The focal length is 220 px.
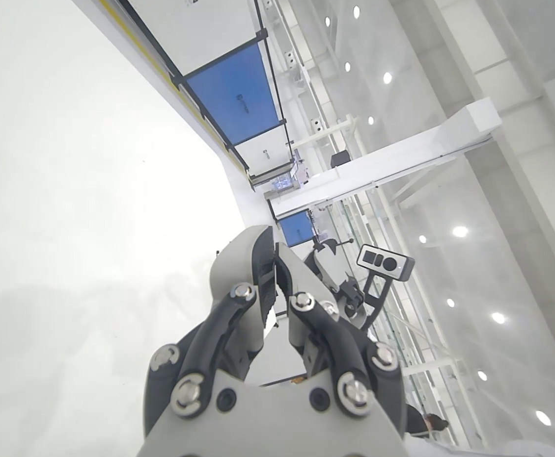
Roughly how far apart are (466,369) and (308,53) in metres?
6.794

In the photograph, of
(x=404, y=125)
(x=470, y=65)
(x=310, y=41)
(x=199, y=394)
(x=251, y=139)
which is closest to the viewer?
(x=199, y=394)

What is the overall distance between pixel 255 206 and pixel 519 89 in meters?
3.504

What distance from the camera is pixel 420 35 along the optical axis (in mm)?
3355

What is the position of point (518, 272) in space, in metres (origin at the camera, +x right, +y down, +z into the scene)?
(3.121, 0.573, 2.911)

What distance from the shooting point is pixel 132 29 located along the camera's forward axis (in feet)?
4.744

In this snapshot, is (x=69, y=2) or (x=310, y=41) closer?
(x=69, y=2)

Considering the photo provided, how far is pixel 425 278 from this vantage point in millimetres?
4311

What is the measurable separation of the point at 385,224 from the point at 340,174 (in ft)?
6.285

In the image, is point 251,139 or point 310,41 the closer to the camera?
point 251,139

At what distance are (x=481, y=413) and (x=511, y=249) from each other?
3029mm

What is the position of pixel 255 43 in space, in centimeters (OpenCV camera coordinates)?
(-16.5, -133.3, 161.8)

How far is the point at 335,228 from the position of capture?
4.848 metres

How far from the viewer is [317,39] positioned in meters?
4.720

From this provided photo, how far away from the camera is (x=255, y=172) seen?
10.373ft

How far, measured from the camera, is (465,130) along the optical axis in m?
2.911

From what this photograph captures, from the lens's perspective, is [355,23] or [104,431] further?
[355,23]

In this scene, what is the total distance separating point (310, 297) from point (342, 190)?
3619 mm

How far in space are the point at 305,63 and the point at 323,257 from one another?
5762mm

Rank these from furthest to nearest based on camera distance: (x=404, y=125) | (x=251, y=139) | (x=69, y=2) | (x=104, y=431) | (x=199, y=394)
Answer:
(x=404, y=125) → (x=251, y=139) → (x=69, y=2) → (x=104, y=431) → (x=199, y=394)

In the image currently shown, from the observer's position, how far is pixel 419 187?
4047 millimetres

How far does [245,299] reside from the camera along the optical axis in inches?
3.39

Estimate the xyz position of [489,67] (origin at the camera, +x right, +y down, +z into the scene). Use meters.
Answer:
(2.611, -1.994, 2.850)
